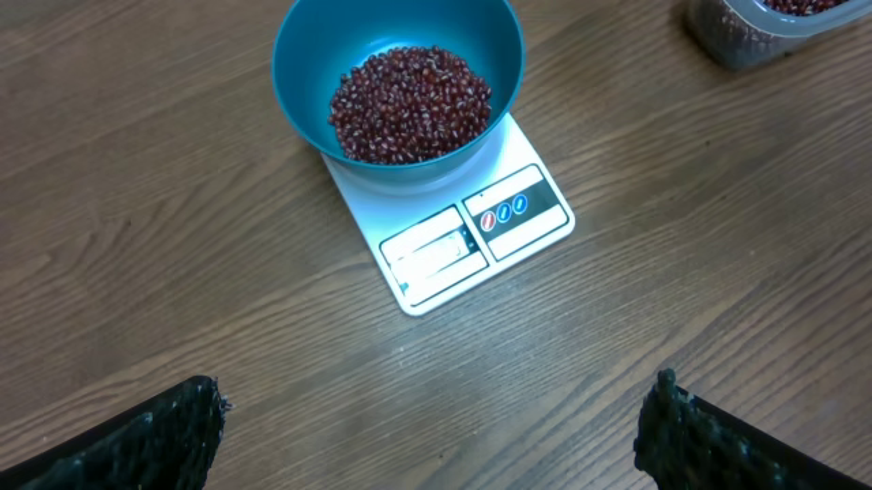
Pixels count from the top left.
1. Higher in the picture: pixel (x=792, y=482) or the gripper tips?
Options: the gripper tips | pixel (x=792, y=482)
the gripper tips
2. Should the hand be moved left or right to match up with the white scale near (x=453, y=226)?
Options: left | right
right
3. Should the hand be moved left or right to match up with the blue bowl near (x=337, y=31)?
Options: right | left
left
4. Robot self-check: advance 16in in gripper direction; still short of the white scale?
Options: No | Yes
No
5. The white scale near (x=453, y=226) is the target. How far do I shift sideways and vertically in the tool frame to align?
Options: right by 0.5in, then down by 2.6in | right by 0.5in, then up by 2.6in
right by 0.5in, then down by 2.6in
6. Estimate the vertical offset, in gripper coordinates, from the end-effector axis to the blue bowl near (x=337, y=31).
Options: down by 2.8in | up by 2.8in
up by 2.8in
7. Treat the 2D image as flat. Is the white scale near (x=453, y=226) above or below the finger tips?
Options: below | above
above
